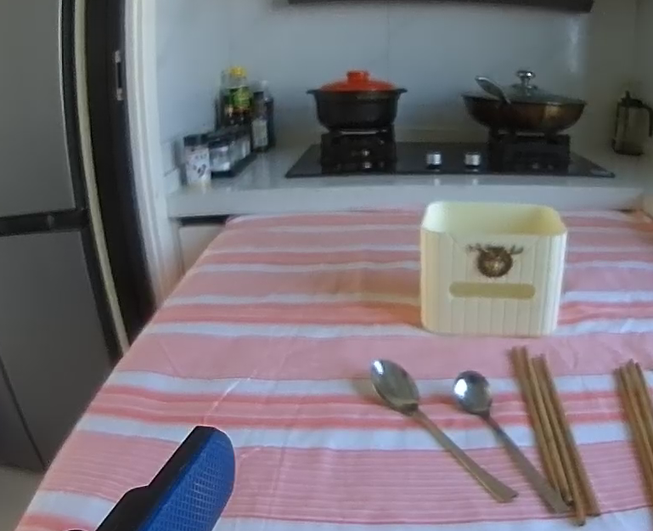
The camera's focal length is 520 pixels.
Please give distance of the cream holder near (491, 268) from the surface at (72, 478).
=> Approx. 473 mm
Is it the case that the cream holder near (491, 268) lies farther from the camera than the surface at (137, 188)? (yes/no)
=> No
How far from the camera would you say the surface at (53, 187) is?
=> Approx. 1042 mm
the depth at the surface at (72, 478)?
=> Approx. 402 mm
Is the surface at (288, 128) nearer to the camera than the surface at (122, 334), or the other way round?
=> The surface at (122, 334)
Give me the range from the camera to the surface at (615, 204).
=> Approx. 986 mm
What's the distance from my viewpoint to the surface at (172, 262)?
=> Approx. 1118 mm
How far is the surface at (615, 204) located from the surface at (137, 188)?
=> Approx. 997 mm
